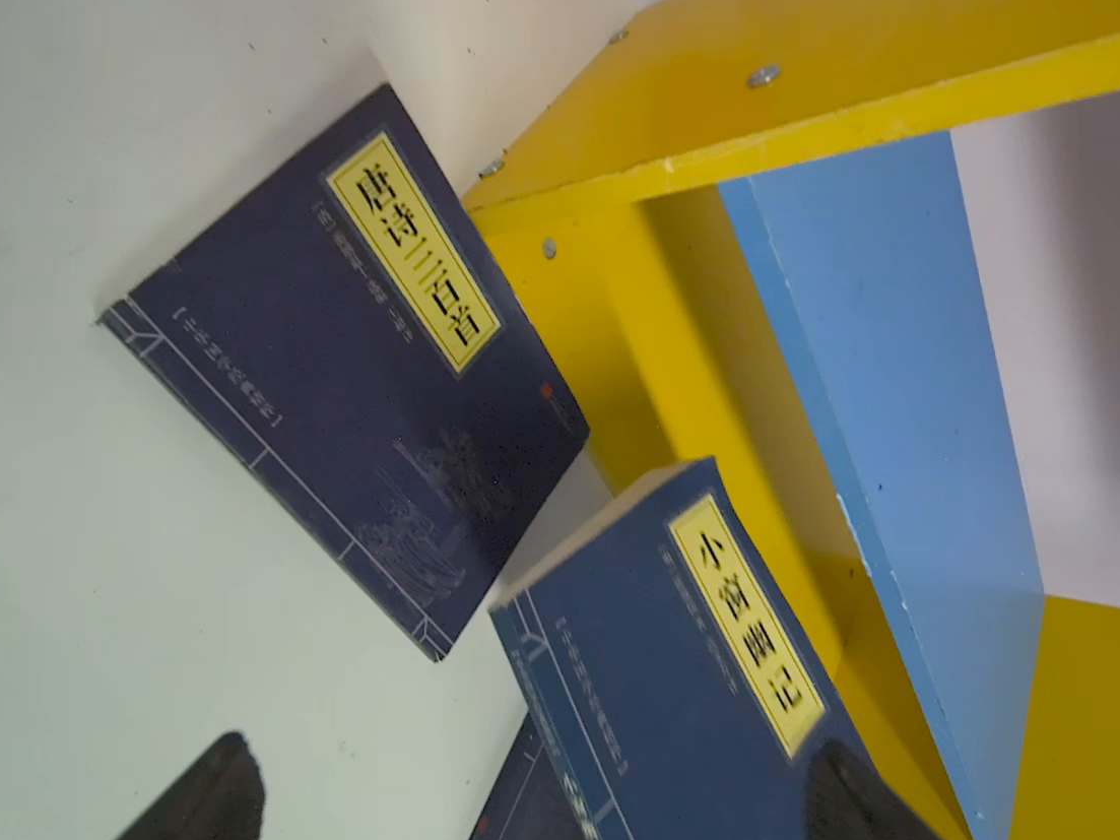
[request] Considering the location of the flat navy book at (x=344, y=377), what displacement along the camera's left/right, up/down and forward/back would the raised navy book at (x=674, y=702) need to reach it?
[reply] Left: 12.0 cm, then up: 9.6 cm, then forward: 5.6 cm.
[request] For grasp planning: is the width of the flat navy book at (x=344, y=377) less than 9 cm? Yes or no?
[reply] No.
